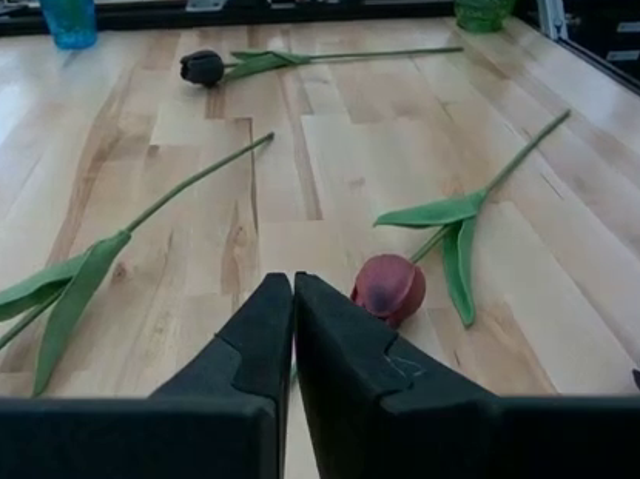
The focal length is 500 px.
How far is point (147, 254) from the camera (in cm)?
31.2
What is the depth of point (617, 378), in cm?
23.0
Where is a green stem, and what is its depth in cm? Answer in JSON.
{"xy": [227, 160], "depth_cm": 39.6}
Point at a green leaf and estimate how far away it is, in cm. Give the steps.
Position in the image: (104, 253)
Endpoints: (37, 369), (113, 235)
Apparent size = √((113 − 37)² + (369 − 235)²) = 154 px
Real size ≈ 8.1 cm
Distance = focal length × real size / apparent size = 500 × 8.1 / 154 = 26.3 cm
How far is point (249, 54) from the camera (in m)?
0.563
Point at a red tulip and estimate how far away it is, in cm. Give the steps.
Position in the image: (390, 287)
Endpoints: (360, 269), (419, 305)
Apparent size = √((419 − 360)² + (305 − 269)²) = 69 px
Real size ≈ 3.3 cm
Distance = focal length × real size / apparent size = 500 × 3.3 / 69 = 23.9 cm
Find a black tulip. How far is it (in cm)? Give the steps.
Position in the image: (202, 65)
Endpoints: (181, 68), (224, 68)
Apparent size = 224 − 181 = 43 px
Real size ≈ 4.4 cm
Distance = focal length × real size / apparent size = 500 × 4.4 / 43 = 51.2 cm
